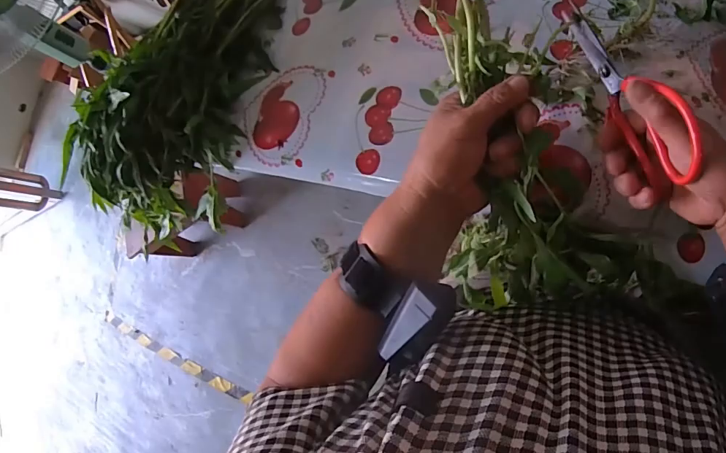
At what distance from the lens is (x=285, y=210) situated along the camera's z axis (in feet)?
4.913

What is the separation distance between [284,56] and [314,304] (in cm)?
32.3

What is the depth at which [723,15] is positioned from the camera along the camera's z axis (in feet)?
1.025

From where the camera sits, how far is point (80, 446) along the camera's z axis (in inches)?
85.88

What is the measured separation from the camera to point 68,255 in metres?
2.430

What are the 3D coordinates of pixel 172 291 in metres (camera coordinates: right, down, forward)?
(-0.795, 0.228, 1.723)

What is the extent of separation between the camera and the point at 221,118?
51.9cm

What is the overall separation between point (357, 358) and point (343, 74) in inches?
11.79

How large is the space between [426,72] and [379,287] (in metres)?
0.229

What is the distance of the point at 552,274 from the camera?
325 millimetres

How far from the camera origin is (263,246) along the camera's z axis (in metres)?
1.474

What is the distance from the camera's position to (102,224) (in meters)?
2.293

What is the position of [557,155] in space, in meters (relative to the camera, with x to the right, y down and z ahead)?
(0.160, -0.065, 0.353)

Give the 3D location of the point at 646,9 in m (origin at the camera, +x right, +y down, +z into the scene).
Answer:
(0.249, -0.227, 0.334)

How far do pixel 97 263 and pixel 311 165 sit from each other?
2.267 metres

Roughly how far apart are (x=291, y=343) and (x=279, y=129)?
0.813 feet

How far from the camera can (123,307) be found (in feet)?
6.407

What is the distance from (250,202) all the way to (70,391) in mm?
1885
